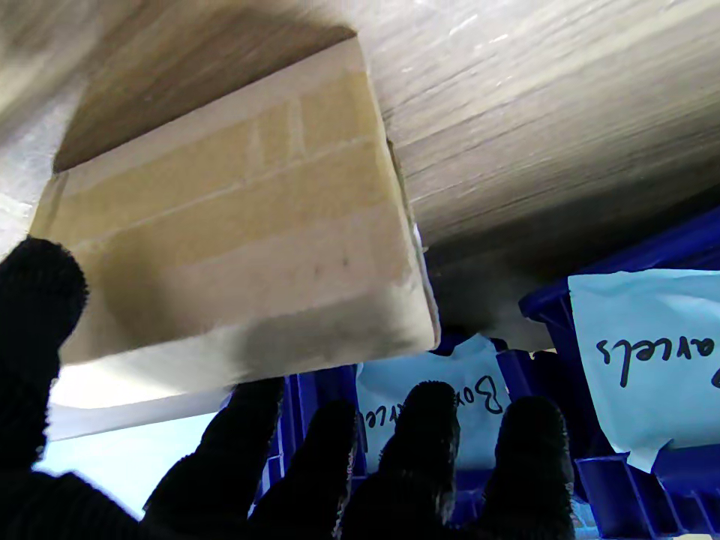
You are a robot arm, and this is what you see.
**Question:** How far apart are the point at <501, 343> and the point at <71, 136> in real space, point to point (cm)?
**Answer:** roughly 32.6 cm

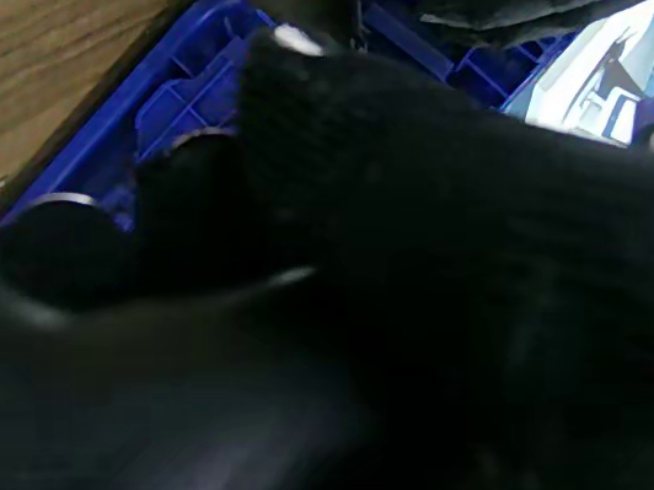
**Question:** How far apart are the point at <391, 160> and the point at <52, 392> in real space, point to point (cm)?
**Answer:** roughly 4.2 cm

